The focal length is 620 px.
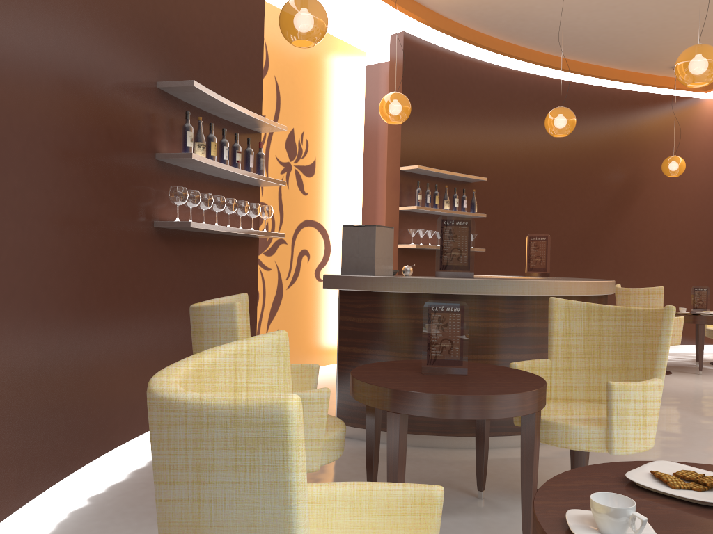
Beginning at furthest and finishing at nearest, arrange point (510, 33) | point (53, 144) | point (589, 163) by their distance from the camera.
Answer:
point (589, 163) → point (510, 33) → point (53, 144)

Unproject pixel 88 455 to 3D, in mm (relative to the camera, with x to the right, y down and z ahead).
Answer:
(-1391, 980, 3201)

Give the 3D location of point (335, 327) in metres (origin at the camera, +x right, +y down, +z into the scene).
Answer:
(-0.24, 0.72, 7.25)

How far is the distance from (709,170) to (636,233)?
161cm

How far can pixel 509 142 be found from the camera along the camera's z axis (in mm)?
8104

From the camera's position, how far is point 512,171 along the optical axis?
26.7ft

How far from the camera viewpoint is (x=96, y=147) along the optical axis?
10.5 feet

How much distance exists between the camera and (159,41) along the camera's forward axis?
3.85 meters

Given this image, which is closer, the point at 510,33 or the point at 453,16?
the point at 453,16

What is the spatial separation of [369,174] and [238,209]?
146 inches

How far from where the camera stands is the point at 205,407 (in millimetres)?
736

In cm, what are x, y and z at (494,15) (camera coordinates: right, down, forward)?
(155, -281, 690)

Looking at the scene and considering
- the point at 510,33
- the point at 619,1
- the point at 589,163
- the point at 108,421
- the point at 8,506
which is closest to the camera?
the point at 8,506

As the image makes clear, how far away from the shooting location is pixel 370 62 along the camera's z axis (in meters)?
8.22

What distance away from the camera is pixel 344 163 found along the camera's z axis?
731 centimetres

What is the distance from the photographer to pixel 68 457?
9.89ft

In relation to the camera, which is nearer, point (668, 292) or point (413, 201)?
point (413, 201)

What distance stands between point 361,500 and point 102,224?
2.46 meters

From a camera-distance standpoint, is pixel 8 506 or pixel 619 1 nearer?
pixel 8 506

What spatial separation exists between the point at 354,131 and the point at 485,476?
203 inches

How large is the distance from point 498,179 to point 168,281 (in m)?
5.18

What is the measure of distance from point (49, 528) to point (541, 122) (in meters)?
7.54

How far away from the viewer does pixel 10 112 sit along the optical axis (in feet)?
8.10
